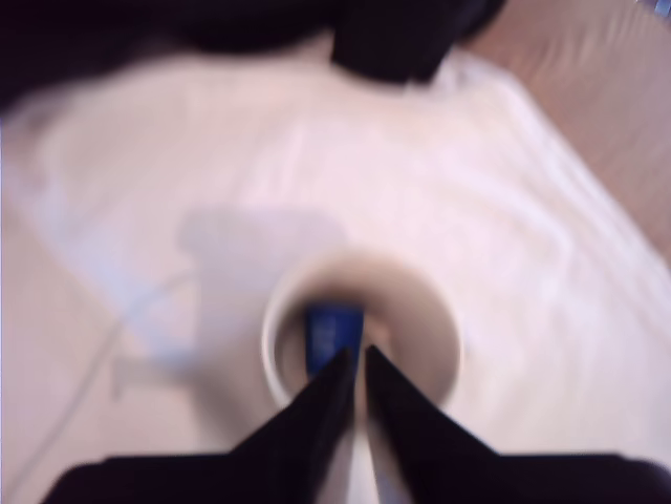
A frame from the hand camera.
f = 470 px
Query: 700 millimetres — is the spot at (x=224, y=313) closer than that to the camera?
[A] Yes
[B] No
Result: [A]
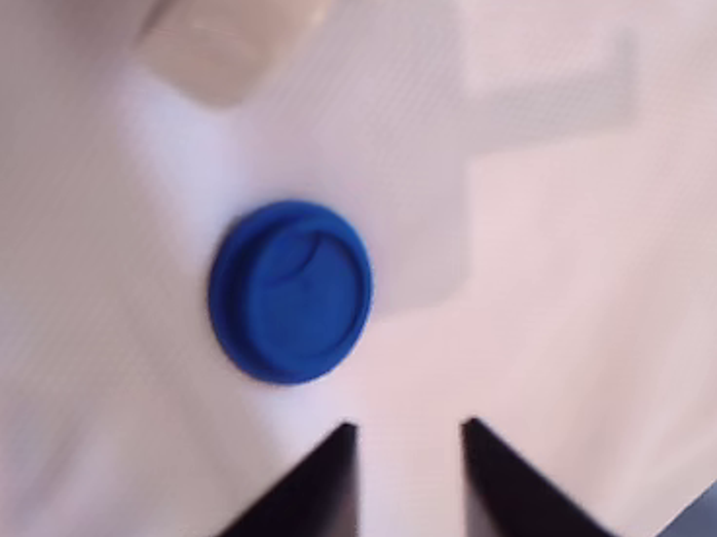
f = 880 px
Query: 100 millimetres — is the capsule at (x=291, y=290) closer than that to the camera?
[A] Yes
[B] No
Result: [B]
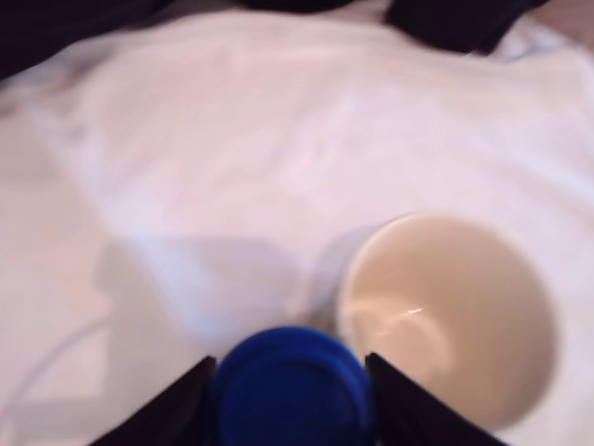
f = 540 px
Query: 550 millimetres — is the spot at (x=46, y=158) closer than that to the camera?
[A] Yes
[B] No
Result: [A]
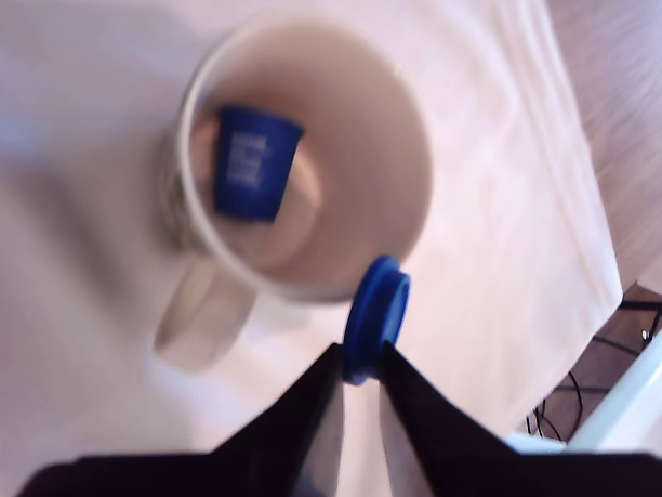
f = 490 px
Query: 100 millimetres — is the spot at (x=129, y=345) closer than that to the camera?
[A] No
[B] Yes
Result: [A]
